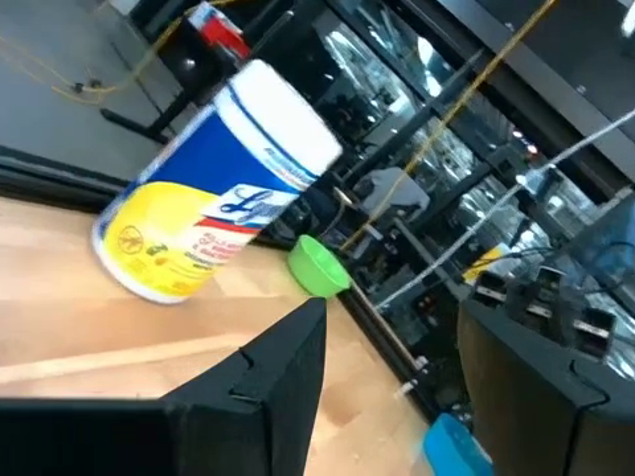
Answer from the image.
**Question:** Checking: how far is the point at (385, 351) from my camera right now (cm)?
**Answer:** About 77.3 centimeters

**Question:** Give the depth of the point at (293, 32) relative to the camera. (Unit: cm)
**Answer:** About 422.4 centimeters

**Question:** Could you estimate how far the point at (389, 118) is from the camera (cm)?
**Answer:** About 378.2 centimeters

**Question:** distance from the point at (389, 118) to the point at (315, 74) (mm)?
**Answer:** About 884 millimeters

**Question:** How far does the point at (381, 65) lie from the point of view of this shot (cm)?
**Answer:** About 387.6 centimeters

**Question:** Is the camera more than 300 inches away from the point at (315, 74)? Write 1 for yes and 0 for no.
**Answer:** 0

